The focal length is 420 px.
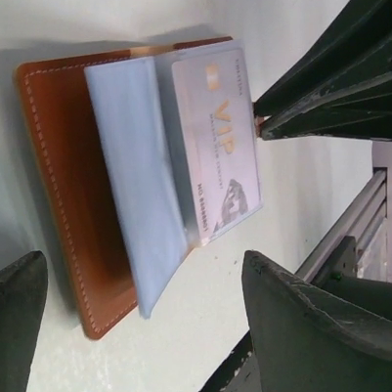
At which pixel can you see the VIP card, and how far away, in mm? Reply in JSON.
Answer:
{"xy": [214, 142], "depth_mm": 212}

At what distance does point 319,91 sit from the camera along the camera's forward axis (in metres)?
0.212

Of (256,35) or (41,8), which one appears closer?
(41,8)

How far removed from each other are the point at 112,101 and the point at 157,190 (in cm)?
4.7

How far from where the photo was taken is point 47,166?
137 mm

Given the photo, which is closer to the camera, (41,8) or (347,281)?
(41,8)

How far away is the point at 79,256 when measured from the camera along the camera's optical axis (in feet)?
0.488

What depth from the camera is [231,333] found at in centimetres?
27.3

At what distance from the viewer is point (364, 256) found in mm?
542

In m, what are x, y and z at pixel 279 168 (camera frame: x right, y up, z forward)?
(0.063, 0.021, 0.331)

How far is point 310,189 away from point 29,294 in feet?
1.011

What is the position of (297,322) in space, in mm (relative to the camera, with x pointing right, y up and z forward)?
(23, -29, 97)

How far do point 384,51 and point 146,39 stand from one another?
0.103 meters

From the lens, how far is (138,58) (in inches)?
6.70

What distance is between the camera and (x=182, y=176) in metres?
0.200

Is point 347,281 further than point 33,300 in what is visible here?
Yes

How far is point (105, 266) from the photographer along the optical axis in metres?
0.160

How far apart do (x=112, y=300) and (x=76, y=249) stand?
2.9cm
